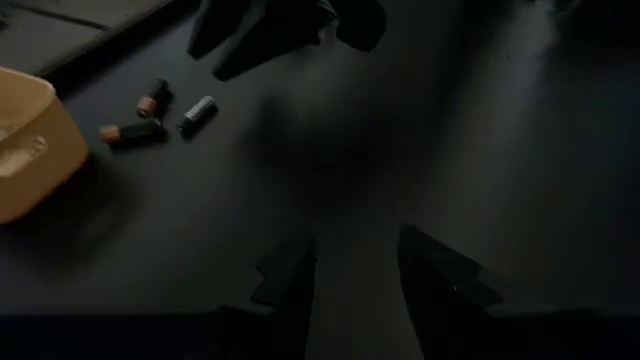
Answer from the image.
A stop to keep the Duracell battery at [152, 100] from being shoved away by the gripper should go on which side of the Duracell battery at [152, 100], left or right, in the camera's view?
Answer:
left
Hit the yellow bin at [43, 145] sideways toward the nearest side edge of the frame. Which way is that, left or right?
Answer:
left
